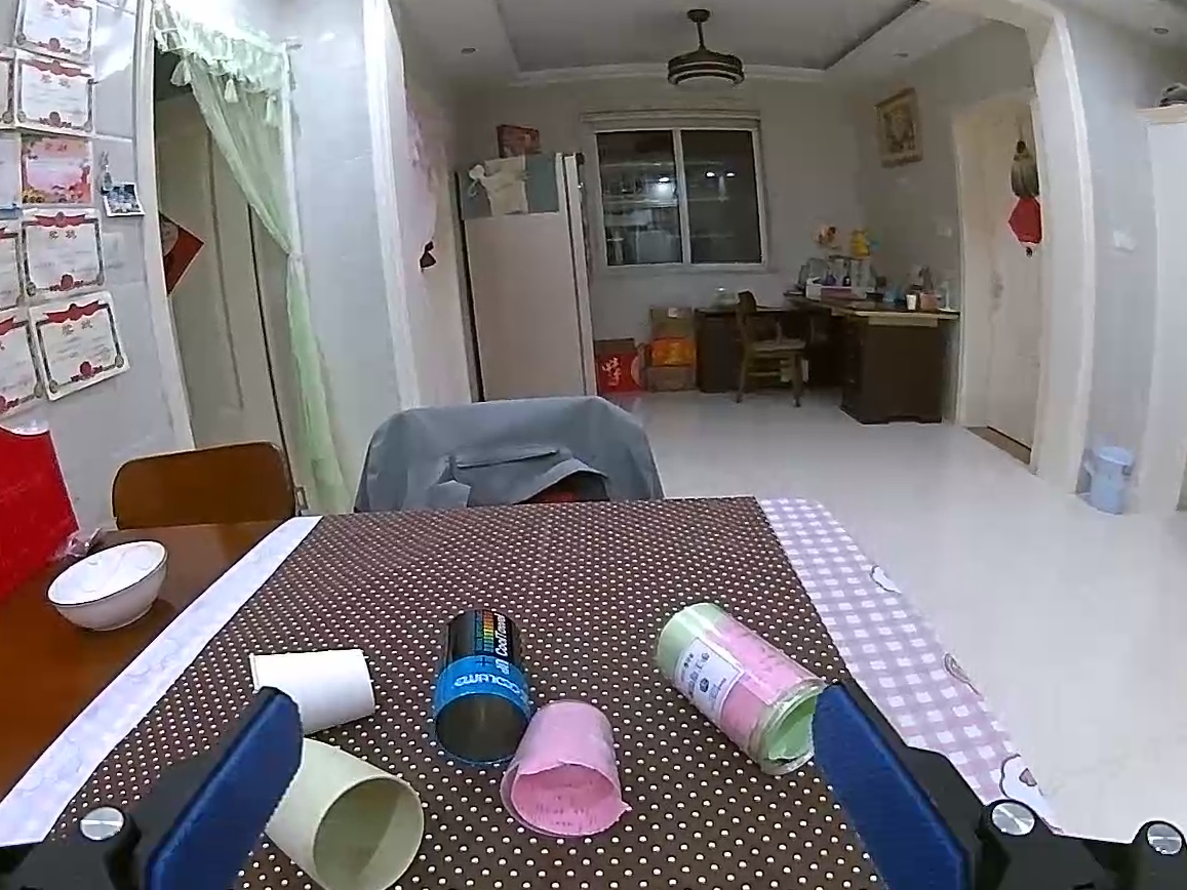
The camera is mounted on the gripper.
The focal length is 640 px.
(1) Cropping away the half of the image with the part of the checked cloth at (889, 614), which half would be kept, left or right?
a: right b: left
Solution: b
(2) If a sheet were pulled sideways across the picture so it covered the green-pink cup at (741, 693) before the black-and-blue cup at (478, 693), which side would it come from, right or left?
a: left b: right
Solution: b
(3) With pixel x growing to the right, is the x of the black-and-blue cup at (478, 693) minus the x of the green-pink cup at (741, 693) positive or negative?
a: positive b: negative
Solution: b
